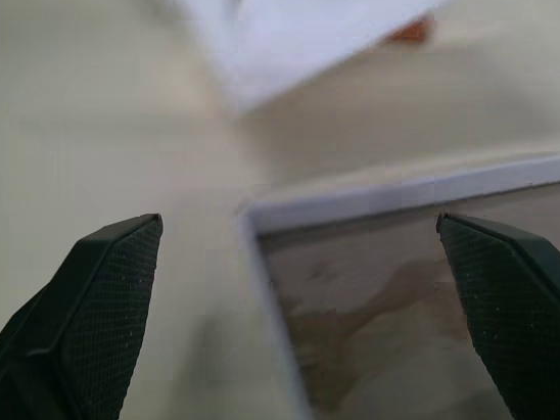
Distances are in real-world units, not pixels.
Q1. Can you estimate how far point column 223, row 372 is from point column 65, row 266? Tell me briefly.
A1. 57 mm or so.

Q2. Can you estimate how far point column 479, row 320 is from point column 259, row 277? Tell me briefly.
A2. 67 mm or so.

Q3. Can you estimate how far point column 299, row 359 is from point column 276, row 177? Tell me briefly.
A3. 67 mm or so.

